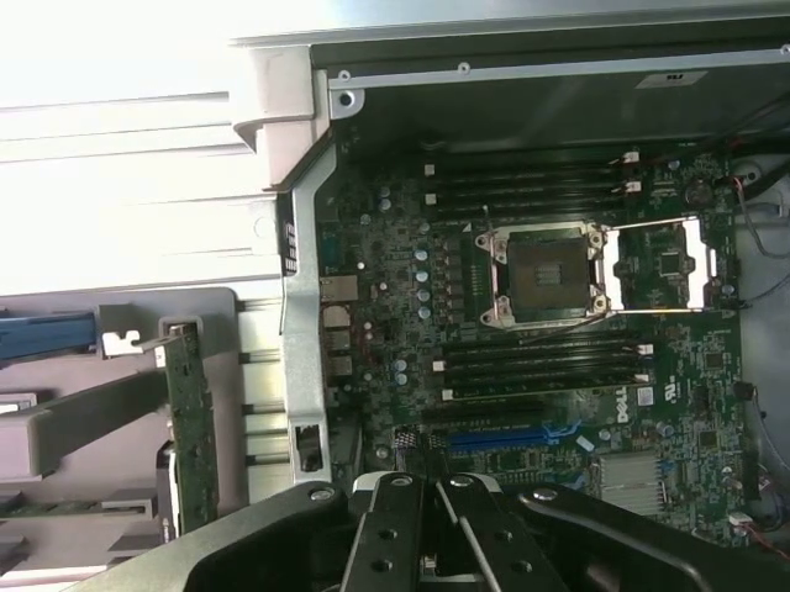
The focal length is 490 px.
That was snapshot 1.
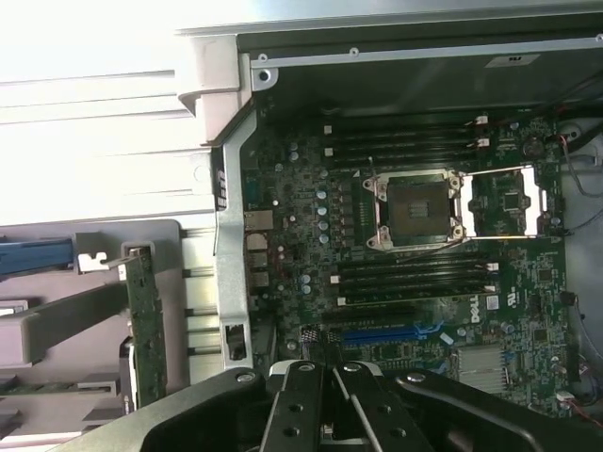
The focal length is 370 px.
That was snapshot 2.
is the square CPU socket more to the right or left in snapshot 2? Right.
